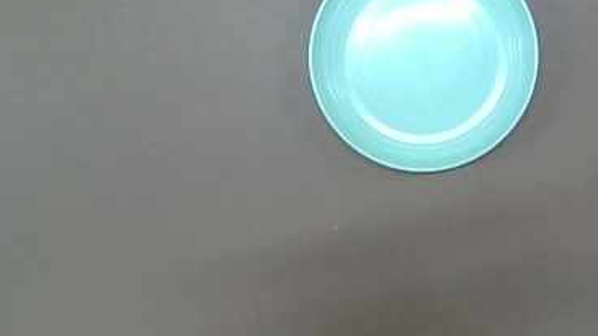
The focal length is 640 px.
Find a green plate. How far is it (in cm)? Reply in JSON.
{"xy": [425, 48], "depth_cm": 56.1}
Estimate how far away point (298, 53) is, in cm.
56.9
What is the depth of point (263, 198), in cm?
58.2
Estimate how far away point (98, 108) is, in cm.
57.4
